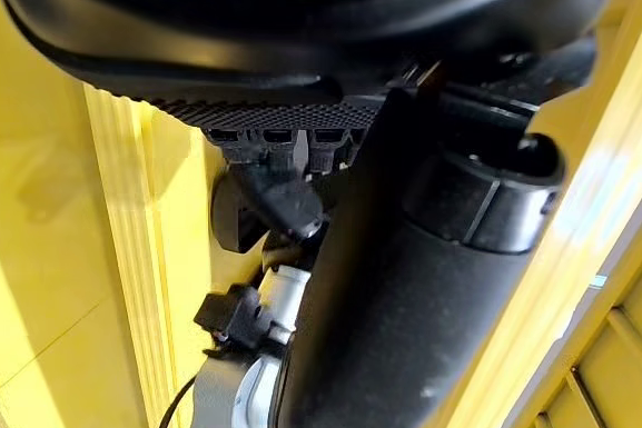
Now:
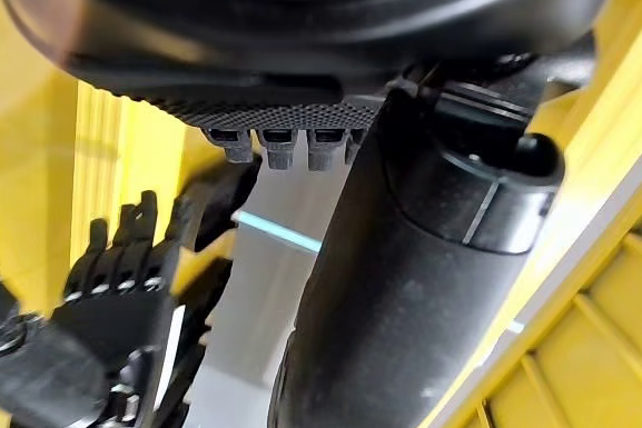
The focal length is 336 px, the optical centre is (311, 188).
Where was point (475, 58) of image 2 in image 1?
on the gripper
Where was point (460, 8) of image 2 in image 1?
on the gripper
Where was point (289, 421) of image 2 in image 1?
on the gripper
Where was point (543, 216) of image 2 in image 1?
on the gripper
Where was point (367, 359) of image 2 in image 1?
on the gripper
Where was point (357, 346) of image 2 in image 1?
on the gripper
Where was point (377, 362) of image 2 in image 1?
on the gripper
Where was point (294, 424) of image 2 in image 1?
on the gripper
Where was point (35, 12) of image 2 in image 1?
on the gripper
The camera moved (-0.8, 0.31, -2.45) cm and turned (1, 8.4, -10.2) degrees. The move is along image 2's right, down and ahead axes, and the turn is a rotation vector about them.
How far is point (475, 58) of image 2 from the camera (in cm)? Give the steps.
Same point in image 1: it moves with the camera, so can't triangulate
Depth by eye ≈ 4.9 cm
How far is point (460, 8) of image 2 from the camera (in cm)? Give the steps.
Same point in image 1: it moves with the camera, so can't triangulate
Depth by eye ≈ 4.1 cm
